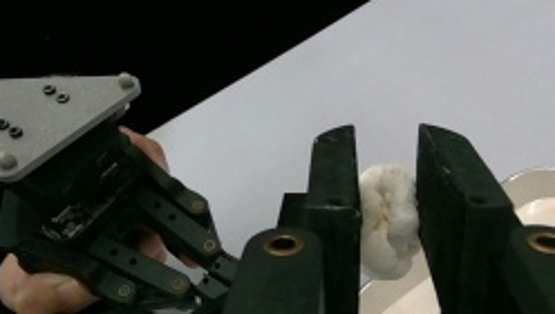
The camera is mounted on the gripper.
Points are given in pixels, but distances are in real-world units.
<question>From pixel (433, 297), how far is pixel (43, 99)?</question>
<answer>Best guess: 7.8 inches.</answer>
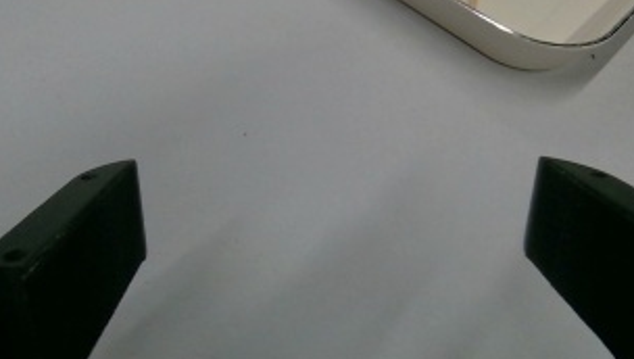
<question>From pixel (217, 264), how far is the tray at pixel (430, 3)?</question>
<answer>Best guess: 5.0 inches.</answer>
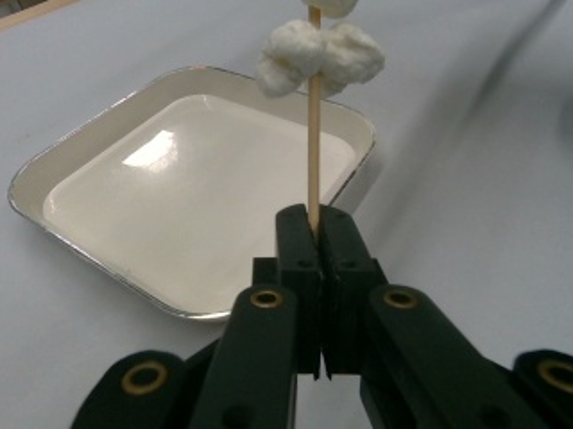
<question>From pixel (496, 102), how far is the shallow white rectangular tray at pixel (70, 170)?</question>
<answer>Best guess: 10.5 inches.</answer>
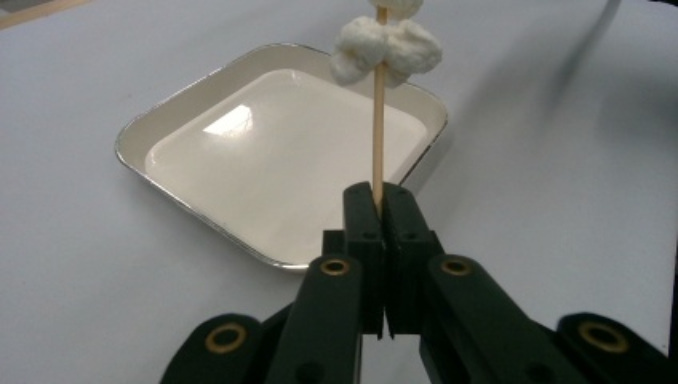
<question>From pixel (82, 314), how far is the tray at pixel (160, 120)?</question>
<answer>Best guess: 4.5 inches.</answer>
